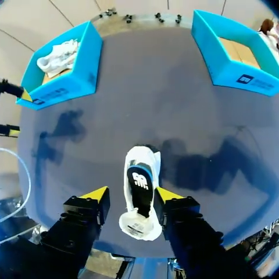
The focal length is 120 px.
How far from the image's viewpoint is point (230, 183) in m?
0.30

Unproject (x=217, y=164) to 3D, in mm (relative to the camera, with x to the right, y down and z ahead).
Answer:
(240, 75, 314)

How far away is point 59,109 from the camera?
415mm

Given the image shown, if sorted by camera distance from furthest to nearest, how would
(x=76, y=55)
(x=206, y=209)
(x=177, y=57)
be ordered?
1. (x=177, y=57)
2. (x=206, y=209)
3. (x=76, y=55)

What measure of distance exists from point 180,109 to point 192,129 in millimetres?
69

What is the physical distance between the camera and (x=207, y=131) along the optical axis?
1.072ft

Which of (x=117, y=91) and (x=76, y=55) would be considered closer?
(x=76, y=55)

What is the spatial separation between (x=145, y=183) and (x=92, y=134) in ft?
0.78

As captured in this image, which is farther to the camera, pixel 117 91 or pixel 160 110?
pixel 117 91

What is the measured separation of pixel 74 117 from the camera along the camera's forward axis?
39.8 cm

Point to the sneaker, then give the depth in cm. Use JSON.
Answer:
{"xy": [141, 198], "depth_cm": 27.4}

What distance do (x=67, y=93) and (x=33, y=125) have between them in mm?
306

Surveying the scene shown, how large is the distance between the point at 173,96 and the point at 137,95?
112 mm

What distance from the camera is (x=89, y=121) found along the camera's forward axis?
38.6 cm

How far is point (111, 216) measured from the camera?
13.71 inches

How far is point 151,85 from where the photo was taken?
0.36 m

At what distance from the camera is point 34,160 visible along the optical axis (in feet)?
1.40

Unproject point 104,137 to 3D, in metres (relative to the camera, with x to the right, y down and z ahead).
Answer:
(-0.110, -0.009, 0.373)
